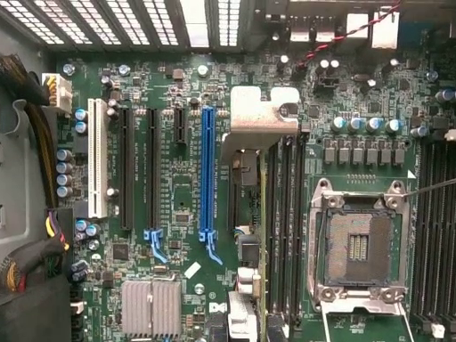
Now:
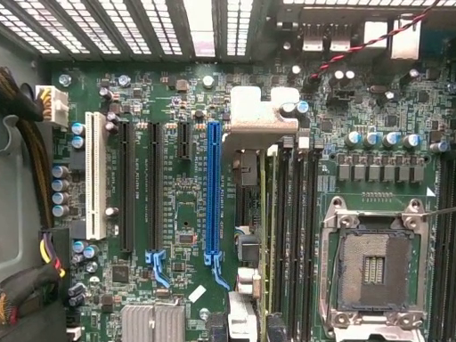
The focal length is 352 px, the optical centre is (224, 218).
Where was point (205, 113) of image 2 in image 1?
[200, 100]
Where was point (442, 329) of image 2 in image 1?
[422, 303]
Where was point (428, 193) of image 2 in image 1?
[409, 175]
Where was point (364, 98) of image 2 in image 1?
[349, 86]
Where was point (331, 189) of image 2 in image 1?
[318, 171]
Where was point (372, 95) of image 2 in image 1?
[356, 83]
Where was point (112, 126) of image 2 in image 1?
[113, 112]
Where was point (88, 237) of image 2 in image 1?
[90, 216]
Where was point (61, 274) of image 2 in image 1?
[66, 248]
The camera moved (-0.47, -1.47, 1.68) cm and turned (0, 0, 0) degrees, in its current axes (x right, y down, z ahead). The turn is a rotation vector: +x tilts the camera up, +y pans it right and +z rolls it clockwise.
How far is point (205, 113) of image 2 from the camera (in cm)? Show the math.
Same point in image 1: (200, 100)
Lens distortion: small
Without the rotation = (200, 100) rotated by (0, 0, 0) degrees = (200, 100)
Shift in y = 100 - 113 = -13 px
Pixels from centre = 100 - 218 = -118 px
Depth = (focal length · move down - pixels from centre · move ahead) / shift = (352 · (-1.47) - (-118) · 1.68) / (-13) = (-517.44 - (-198.24)) / (-13) = -319.2 / (-13) = 24.6 cm
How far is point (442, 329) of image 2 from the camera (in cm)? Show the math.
Same point in image 1: (422, 303)
Lens distortion: small
Without the rotation = (422, 303) rotated by (0, 0, 0) degrees = (422, 303)
Shift in y = 303 - 329 = -26 px
Pixels from centre = 303 - 218 = 85 px
Depth = (focal length · move down - pixels from centre · move ahead) / shift = (352 · (-1.47) - 85 · 1.68) / (-26) = (-517.44 - 142.8) / (-26) = -660.24 / (-26) = 25.4 cm
